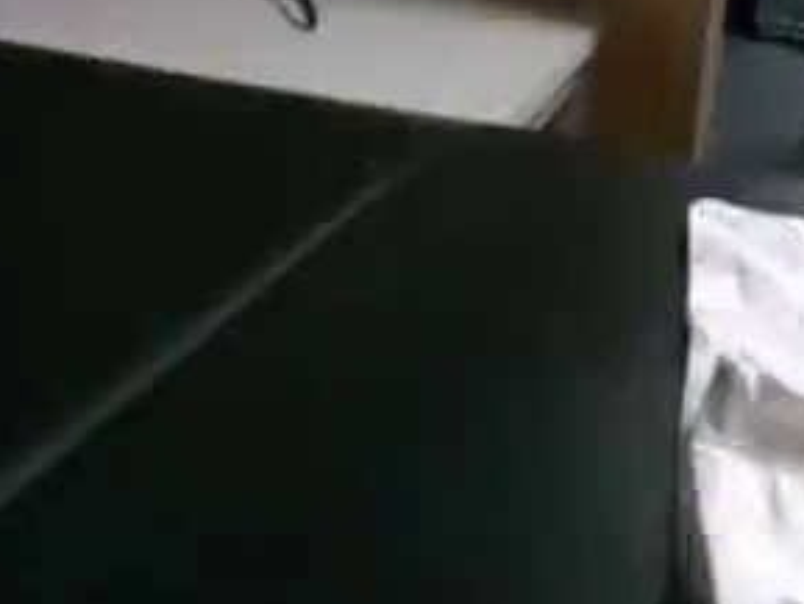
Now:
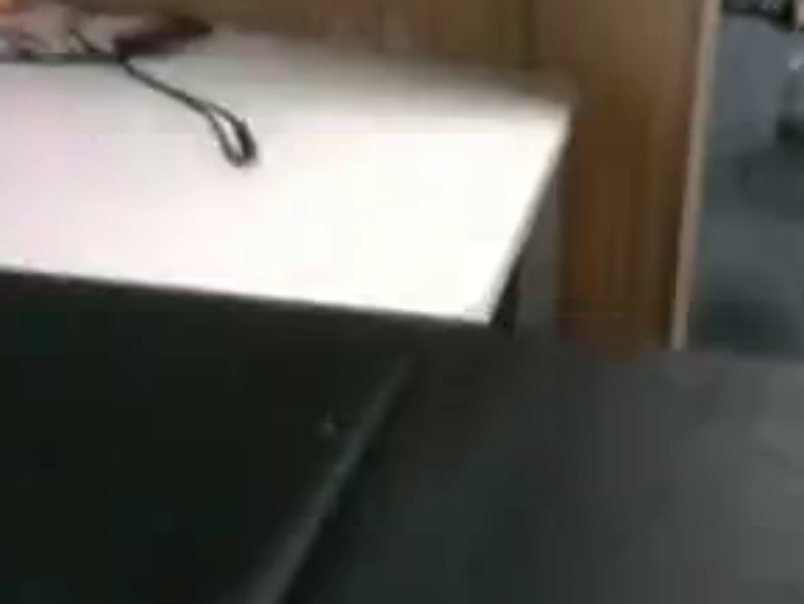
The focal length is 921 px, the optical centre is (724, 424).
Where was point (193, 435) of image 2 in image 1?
[257, 155]
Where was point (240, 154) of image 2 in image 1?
[303, 22]
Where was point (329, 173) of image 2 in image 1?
[378, 44]
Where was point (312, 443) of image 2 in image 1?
[354, 169]
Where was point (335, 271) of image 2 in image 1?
[379, 95]
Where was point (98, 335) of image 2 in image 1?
[180, 99]
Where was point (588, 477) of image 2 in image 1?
[582, 210]
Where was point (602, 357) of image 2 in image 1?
[603, 153]
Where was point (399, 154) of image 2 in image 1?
[440, 39]
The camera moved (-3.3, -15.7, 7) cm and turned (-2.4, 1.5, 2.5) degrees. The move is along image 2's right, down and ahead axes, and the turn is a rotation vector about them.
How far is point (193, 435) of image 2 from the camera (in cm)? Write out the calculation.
Match in image 1: (257, 155)
Lens distortion: small
With the camera's turn undone = (257, 155) rotated by (2.4, -1.5, -2.5) degrees = (207, 130)
Shift in y = 130 − 435 = -305 px
Pixels from centre = 130 − 424 = -294 px
Depth = (focal length × move down − pixels from centre × move ahead) ÷ shift = (921 × (-15.7) − (-294) × 7) ÷ (-305) = (-14459.7 − (-2058)) ÷ (-305) = -12401.7 ÷ (-305) = 40.7 cm
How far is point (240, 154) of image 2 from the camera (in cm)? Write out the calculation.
Match in image 1: (303, 22)
Lens distortion: small
With the camera's turn undone = (303, 22) rotated by (2.4, -1.5, -2.5) degrees = (246, -10)
Shift in y = -10 − 154 = -164 px
Pixels from centre = -10 − 424 = -434 px
Depth = (focal length × move down − pixels from centre × move ahead) ÷ shift = (921 × (-15.7) − (-434) × 7) ÷ (-164) = (-14459.7 − (-3038)) ÷ (-164) = -11421.7 ÷ (-164) = 69.6 cm
